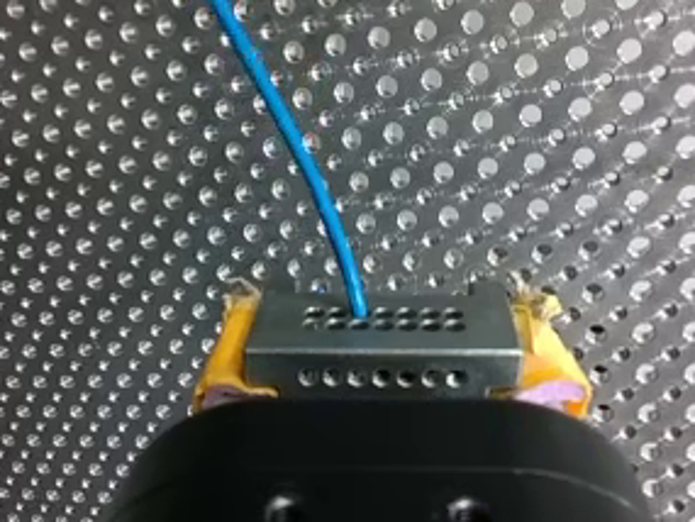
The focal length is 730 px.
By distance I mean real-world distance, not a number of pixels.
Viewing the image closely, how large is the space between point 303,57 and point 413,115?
5.6 centimetres

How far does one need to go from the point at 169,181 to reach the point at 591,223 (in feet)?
0.674

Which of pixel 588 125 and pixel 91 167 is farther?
pixel 91 167

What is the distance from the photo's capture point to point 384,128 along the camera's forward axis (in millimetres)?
327

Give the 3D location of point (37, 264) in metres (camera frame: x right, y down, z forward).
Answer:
(-0.172, 0.002, 0.421)

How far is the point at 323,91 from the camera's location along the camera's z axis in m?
0.332

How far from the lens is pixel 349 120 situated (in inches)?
13.04

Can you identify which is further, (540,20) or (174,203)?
(174,203)

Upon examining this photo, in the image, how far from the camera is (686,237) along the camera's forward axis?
0.298 metres

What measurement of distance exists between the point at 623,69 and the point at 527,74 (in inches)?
1.45

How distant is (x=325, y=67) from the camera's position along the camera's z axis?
1.089ft

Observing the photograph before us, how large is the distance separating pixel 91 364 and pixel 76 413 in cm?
4.0

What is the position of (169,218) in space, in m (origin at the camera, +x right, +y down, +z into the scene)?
(-0.091, -0.022, 0.382)

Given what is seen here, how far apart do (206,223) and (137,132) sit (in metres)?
0.055

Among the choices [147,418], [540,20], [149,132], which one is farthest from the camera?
[147,418]

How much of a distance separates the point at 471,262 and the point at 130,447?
0.796ft

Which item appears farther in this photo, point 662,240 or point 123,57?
point 123,57

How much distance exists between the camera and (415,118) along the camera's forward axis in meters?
0.320

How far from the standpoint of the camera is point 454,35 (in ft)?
1.003

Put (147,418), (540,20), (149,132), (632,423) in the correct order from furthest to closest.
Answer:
(147,418) → (149,132) → (632,423) → (540,20)

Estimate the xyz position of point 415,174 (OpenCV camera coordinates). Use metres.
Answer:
(0.030, -0.039, 0.327)

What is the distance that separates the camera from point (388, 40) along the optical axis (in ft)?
1.037

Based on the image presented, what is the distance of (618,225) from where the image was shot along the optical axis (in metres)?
0.306
